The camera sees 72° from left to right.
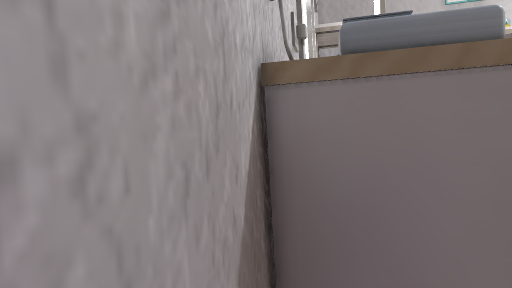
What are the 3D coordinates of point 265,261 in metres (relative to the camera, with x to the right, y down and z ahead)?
(0.012, 0.143, 0.428)

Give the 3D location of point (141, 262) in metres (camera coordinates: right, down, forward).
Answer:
(-0.052, 0.054, 0.160)

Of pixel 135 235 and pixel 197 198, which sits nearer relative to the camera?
pixel 135 235

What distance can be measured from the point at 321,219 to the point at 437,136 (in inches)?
6.59

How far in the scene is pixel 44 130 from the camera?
0.361ft

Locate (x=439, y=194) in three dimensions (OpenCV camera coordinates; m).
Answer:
(0.213, 0.059, 0.408)

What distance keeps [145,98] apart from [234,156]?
15.5cm

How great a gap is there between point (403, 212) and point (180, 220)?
0.310 metres

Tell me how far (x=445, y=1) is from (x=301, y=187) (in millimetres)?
3512

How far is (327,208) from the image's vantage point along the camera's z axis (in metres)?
0.436

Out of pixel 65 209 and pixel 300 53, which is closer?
pixel 65 209

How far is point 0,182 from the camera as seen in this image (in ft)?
0.310

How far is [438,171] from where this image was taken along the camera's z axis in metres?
0.407

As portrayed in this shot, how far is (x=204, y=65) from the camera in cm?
25.3

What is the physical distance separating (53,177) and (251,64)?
0.316 meters

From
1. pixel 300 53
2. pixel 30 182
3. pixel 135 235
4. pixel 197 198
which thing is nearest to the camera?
pixel 30 182

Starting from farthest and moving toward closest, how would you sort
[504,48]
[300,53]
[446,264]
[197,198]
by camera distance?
[300,53] > [446,264] > [504,48] > [197,198]

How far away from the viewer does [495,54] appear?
387 mm

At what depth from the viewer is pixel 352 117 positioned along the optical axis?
425 millimetres

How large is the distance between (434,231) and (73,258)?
40.4 cm

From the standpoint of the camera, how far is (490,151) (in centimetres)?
39.5

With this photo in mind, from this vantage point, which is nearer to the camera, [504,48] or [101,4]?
[101,4]

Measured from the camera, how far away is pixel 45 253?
10.8 centimetres
